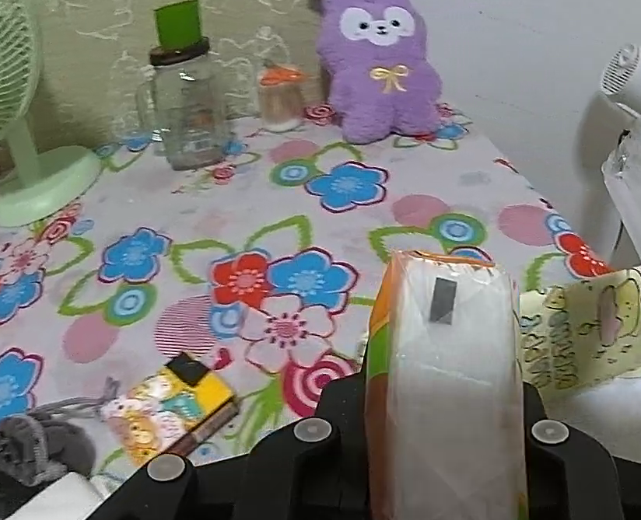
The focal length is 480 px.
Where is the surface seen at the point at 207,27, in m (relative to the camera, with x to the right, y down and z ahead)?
(-0.165, -0.302, 0.578)

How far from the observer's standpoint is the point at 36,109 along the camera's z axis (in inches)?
23.68

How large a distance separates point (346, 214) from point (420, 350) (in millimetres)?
363

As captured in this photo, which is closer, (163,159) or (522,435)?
(522,435)

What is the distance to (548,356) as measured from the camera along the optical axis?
0.210 metres

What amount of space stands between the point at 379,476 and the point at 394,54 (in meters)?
0.526

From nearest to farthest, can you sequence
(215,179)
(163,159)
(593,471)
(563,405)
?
(593,471) → (563,405) → (215,179) → (163,159)

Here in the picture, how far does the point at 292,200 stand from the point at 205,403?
248 millimetres

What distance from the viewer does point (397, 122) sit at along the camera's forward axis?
21.07 inches

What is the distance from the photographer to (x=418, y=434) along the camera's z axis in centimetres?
7.0

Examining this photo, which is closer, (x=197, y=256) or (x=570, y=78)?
(x=197, y=256)

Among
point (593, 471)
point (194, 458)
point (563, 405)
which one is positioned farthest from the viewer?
point (194, 458)

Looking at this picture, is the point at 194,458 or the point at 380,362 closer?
the point at 380,362

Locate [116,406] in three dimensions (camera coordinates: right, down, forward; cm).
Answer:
(-12.8, 9.0, 26.6)

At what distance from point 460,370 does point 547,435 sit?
0.020 m

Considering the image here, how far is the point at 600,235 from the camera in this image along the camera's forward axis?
0.911 meters

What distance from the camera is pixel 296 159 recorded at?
53.3cm

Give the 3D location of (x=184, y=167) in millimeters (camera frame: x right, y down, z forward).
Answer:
(-163, -104, 543)

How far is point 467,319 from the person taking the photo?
3.17 inches

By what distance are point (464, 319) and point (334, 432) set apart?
0.030 m

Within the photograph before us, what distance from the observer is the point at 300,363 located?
1.023 ft

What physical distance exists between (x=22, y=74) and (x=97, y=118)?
0.756 ft

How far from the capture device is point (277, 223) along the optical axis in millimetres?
440
